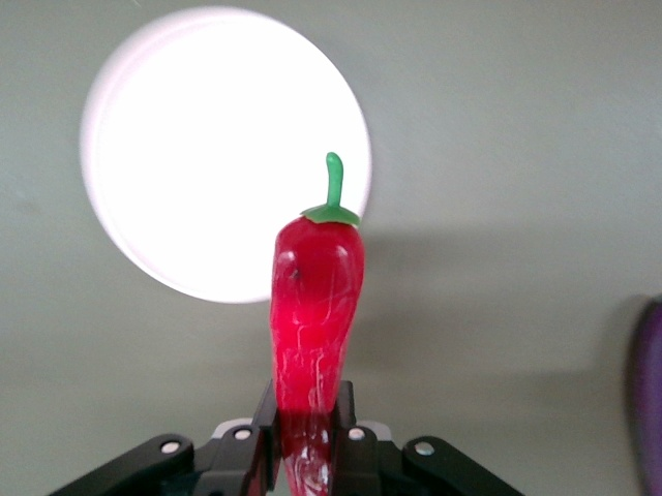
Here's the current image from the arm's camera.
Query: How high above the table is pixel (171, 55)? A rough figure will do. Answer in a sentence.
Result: Measured up from the table, pixel (171, 55) is at 2 cm.
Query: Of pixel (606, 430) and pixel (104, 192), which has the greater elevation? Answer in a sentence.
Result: Of pixel (606, 430) and pixel (104, 192), pixel (104, 192) is higher.
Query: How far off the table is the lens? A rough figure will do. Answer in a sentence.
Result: The camera is 31 cm above the table.
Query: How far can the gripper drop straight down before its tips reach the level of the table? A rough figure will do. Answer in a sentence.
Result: The fingertips are 15 cm off the table.
